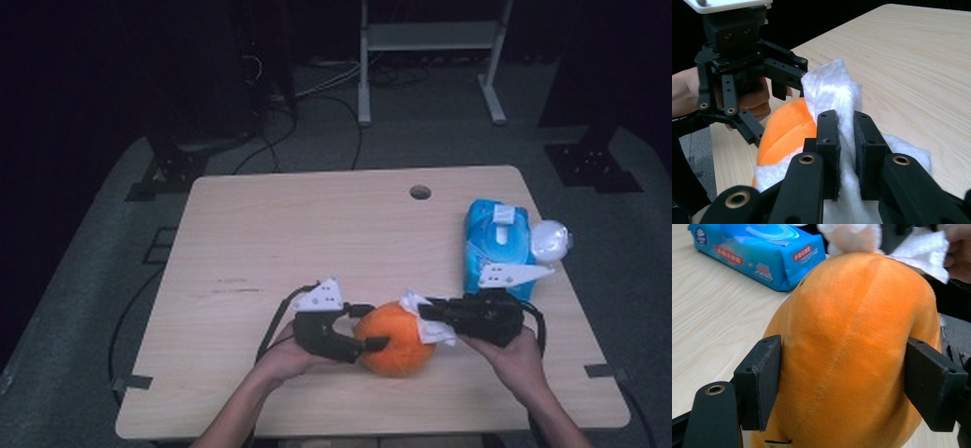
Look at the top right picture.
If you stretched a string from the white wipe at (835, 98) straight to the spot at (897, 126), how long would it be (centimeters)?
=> approximately 18.0 centimeters
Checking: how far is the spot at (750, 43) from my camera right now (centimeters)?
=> approximately 20.1 centimeters
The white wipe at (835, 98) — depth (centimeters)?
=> approximately 11.5 centimeters
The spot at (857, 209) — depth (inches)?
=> approximately 3.0 inches
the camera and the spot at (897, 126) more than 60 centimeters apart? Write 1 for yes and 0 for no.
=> 0
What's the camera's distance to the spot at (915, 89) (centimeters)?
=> approximately 31.2 centimeters
